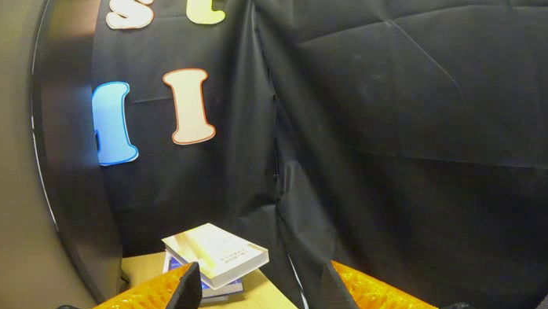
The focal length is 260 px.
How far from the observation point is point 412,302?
0.082 metres

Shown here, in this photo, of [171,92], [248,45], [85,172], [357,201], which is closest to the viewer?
[85,172]

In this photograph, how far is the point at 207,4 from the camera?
2.876ft

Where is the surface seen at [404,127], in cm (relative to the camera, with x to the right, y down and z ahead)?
(30.9, -7.3, 53.4)

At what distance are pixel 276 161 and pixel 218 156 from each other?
23.4 centimetres

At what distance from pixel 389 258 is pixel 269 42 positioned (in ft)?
3.094

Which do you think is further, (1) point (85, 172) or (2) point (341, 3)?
(2) point (341, 3)

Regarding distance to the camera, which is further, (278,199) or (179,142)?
(278,199)

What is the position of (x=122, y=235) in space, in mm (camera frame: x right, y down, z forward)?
(-528, 320, 724)

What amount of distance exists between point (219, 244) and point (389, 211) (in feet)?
1.536

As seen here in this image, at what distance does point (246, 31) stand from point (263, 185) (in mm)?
751

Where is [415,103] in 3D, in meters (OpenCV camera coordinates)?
(0.323, -0.133, 0.497)

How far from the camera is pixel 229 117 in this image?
0.979 m

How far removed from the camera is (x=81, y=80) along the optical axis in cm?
40.0

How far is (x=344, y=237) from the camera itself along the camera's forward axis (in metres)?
0.783

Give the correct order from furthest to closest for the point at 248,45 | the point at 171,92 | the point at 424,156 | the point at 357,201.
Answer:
the point at 248,45, the point at 171,92, the point at 357,201, the point at 424,156

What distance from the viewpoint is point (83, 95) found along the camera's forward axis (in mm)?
421

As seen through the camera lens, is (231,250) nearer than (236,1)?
Yes

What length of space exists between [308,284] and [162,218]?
66.4cm

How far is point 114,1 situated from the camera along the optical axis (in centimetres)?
64.7

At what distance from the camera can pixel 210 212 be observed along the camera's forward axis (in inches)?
37.54

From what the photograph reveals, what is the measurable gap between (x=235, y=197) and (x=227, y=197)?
36 mm

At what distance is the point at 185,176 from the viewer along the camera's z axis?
88.3cm
